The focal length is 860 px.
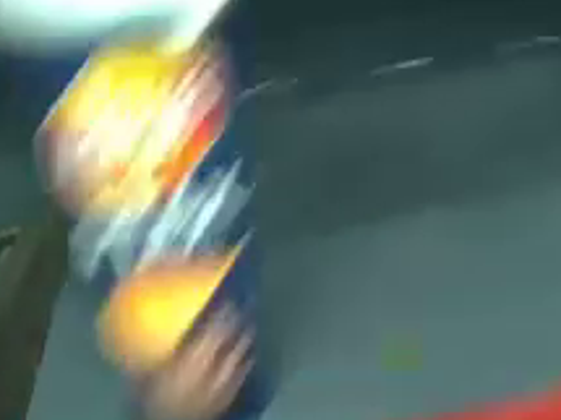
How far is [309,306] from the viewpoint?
42.5cm

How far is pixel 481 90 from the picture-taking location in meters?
0.591

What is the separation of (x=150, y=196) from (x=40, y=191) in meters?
0.253

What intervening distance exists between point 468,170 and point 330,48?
0.138 metres

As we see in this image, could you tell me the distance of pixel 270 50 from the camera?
578mm

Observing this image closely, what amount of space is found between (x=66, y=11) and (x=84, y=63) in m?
0.017

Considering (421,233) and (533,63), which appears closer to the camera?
(421,233)

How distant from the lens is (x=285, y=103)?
595 mm

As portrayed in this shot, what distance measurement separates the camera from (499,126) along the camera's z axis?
55.3 centimetres

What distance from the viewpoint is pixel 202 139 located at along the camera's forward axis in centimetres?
28.4

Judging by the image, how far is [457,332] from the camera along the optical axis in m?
0.404

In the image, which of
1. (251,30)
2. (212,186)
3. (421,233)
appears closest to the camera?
(212,186)

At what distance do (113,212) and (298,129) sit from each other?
0.928 ft

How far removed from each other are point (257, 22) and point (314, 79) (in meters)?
0.058

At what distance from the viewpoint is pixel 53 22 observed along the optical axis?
0.849 ft

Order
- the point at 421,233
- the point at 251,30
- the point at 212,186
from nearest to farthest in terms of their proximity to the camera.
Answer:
the point at 212,186
the point at 421,233
the point at 251,30

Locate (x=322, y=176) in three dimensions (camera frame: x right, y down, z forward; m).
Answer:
(0.026, -0.020, 0.518)

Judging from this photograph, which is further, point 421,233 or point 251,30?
point 251,30

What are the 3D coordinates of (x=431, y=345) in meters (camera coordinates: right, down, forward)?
(0.072, 0.064, 0.397)

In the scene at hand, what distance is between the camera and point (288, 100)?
597mm

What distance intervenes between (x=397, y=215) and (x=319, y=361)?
0.121 meters

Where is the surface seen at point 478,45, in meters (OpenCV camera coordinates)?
(0.142, -0.117, 0.612)
